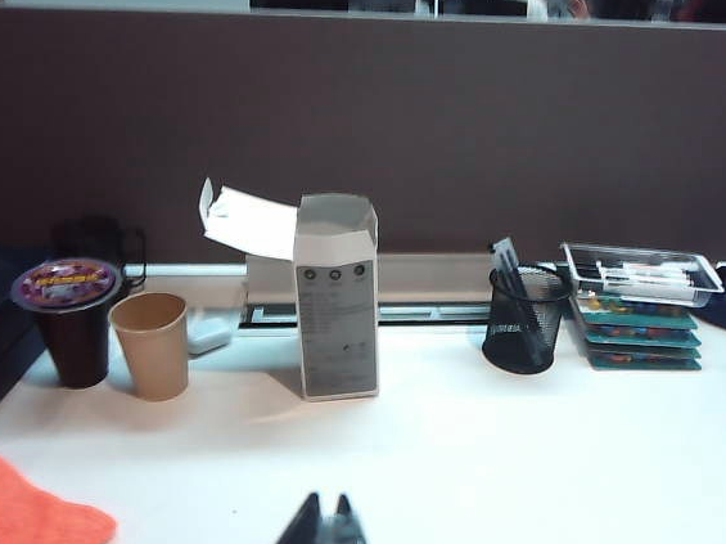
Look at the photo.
Question: For the log: distance between the point at column 549, row 184 and the orange cloth near column 14, row 524 (centimeters)?
Answer: 69.8 cm.

Question: Distance of the orange cloth near column 14, row 524 from the lens (centimeters)?
Answer: 46.5 cm.

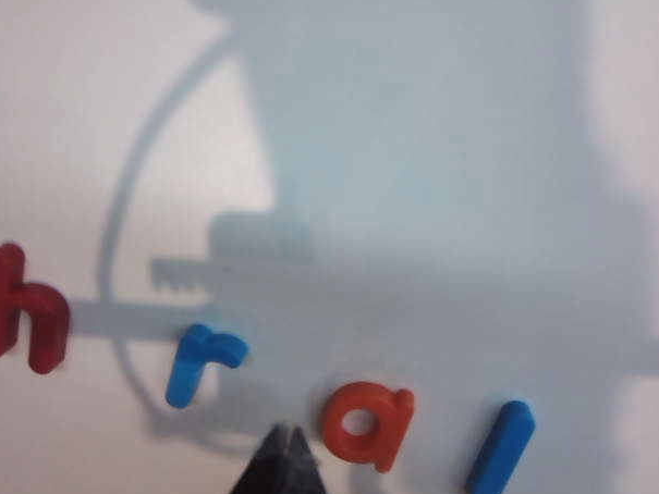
Question: For the log: distance between the blue bar near column 499, row 453 and the point at column 127, row 207 (centimeters)?
Answer: 10.9 cm.

Question: Distance of the point at column 353, row 282 from the lens (centimeters)?
Answer: 11.8 cm.

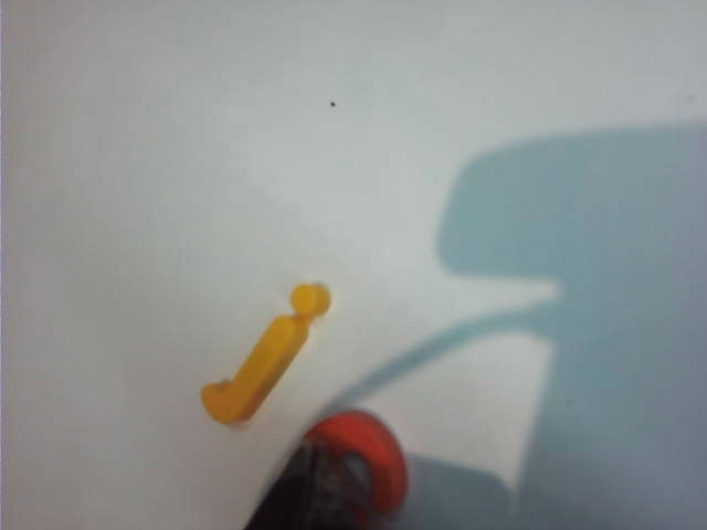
Question: For the log: distance between the point at column 80, row 502 and the yellow letter near column 263, row 358 (centimeters)?
Answer: 8.2 cm.

Question: Distance of the yellow letter near column 263, row 358 from the lens (centimeters)?
Answer: 11.2 cm.

